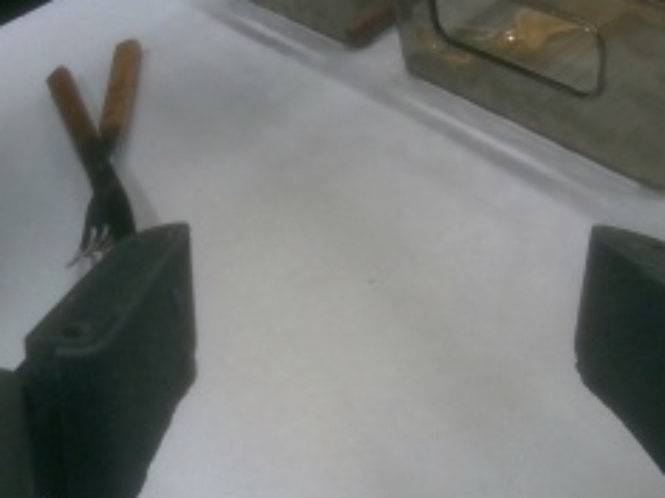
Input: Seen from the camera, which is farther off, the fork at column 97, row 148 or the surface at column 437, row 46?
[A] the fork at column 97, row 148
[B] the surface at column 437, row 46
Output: [A] the fork at column 97, row 148
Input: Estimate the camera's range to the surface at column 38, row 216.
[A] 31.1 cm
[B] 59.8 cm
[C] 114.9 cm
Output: [A] 31.1 cm
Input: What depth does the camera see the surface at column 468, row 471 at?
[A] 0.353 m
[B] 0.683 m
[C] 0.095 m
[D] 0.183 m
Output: [D] 0.183 m
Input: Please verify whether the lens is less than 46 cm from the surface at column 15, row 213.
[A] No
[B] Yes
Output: [B] Yes
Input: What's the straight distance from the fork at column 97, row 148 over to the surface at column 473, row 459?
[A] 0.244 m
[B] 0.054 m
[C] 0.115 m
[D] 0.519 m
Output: [A] 0.244 m
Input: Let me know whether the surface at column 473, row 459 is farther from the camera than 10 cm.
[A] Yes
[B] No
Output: [A] Yes
